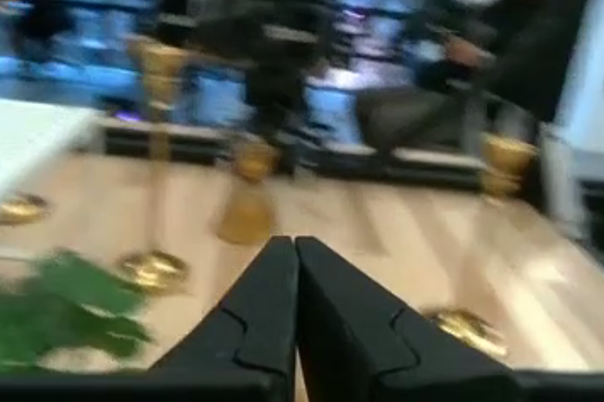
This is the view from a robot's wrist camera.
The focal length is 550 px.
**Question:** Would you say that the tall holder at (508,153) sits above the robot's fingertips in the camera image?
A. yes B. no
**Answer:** A. yes

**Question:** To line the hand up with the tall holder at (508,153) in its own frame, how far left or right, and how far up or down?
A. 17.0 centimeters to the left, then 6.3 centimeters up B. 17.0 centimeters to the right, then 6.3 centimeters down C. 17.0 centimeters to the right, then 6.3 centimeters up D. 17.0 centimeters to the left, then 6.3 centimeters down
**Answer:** B. 17.0 centimeters to the right, then 6.3 centimeters down

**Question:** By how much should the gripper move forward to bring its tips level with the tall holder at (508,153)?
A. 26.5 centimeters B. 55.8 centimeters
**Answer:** A. 26.5 centimeters

